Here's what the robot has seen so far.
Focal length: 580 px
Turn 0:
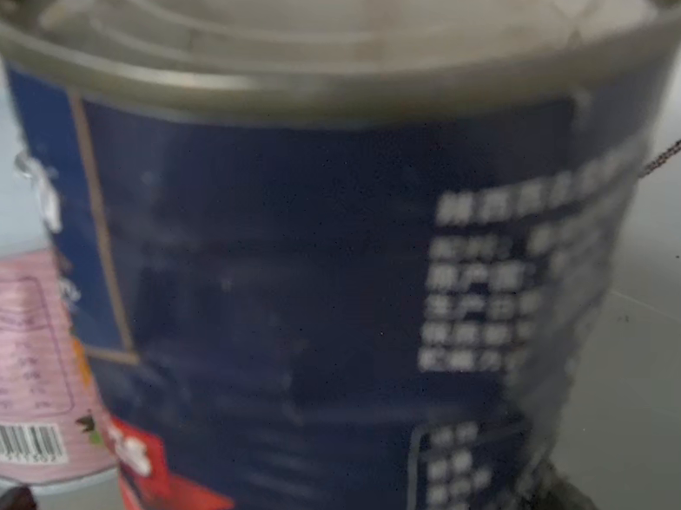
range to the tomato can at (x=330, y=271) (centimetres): 4.7
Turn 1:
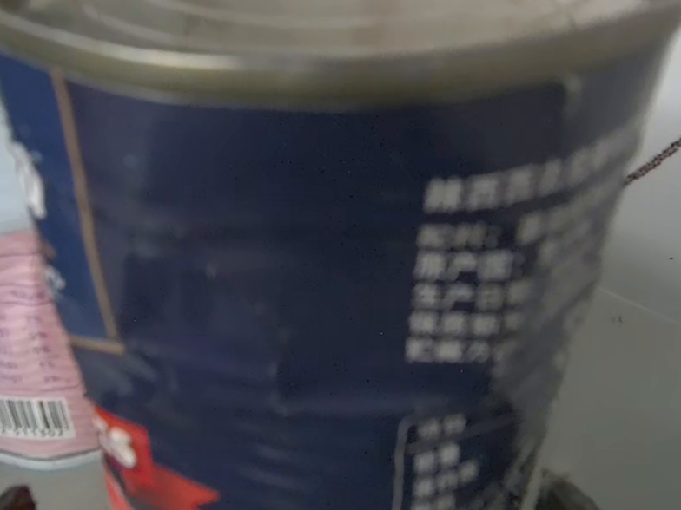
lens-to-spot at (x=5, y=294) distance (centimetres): 10.6
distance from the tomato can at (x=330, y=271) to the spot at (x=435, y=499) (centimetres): 3.1
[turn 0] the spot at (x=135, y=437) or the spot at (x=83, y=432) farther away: spot at (x=83, y=432)
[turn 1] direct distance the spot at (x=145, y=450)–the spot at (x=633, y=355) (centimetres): 14.3
